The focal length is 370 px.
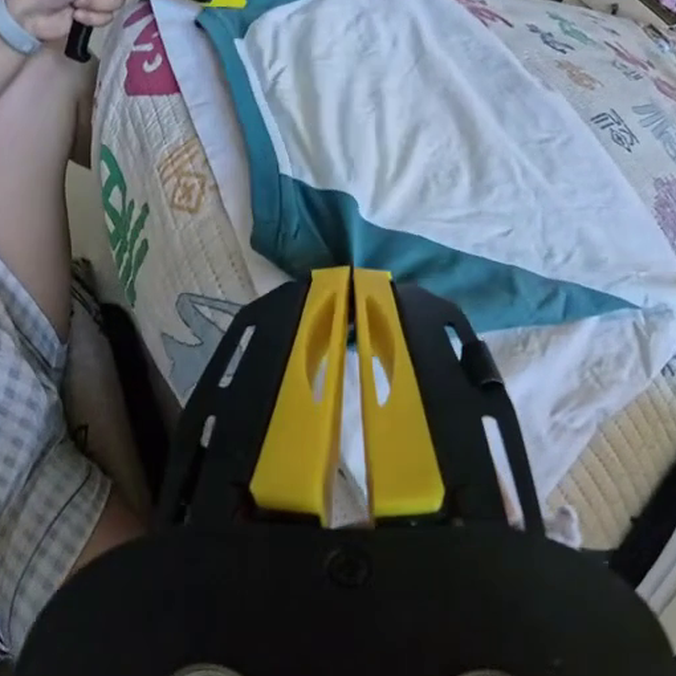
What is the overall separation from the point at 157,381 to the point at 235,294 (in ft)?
1.584

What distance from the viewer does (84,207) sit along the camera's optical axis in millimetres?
673

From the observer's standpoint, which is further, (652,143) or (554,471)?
(652,143)

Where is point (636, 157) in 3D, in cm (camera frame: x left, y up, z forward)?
(-35.3, 19.8, 31.3)

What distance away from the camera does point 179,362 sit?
258 millimetres

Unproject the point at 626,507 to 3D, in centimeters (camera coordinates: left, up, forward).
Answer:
(-20.2, -13.0, 20.6)

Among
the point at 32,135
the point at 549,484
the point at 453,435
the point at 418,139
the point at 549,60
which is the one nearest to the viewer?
the point at 453,435

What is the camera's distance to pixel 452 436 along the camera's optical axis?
0.071 meters

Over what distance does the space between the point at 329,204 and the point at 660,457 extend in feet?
1.019

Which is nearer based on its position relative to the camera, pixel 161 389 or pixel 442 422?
pixel 442 422

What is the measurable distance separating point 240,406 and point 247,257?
15.1 centimetres

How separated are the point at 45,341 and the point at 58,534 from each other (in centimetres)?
25.4

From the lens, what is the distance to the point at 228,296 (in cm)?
21.5

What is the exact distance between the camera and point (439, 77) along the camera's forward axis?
26.9 centimetres

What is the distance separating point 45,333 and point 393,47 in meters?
0.536

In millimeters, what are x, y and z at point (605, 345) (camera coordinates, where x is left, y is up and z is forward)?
(-199, -12, 236)

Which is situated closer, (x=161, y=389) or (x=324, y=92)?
(x=324, y=92)

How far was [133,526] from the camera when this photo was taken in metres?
0.394

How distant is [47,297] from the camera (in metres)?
0.408

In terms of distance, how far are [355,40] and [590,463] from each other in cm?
39.2

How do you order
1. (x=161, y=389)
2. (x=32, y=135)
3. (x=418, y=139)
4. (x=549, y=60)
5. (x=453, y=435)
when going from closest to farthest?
(x=453, y=435)
(x=418, y=139)
(x=32, y=135)
(x=549, y=60)
(x=161, y=389)

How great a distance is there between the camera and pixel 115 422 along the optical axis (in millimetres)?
518

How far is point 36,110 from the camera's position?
0.908ft
